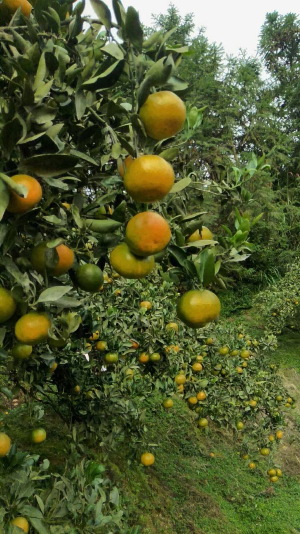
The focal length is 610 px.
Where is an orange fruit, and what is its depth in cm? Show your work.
Pixel: (149, 178)
Edges: (126, 191), (171, 165)
Size in pixels = √((171 - 126)² + (191 - 165)²) = 52 px
Actual size ≈ 6.9 cm
Distance from the camera = focal length × actual size / size in pixels = 610 × 6.9 / 52 = 80.9 cm
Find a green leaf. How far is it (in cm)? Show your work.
Pixel: (49, 164)
Edges: (20, 166), (77, 162)
Size in pixels = √((77 - 20)² + (166 - 162)²) = 57 px
Actual size ≈ 7.8 cm
Distance from the camera = focal length × actual size / size in pixels = 610 × 7.8 / 57 = 83.5 cm
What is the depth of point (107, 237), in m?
0.95
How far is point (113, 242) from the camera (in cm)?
95.4
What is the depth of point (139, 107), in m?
0.83
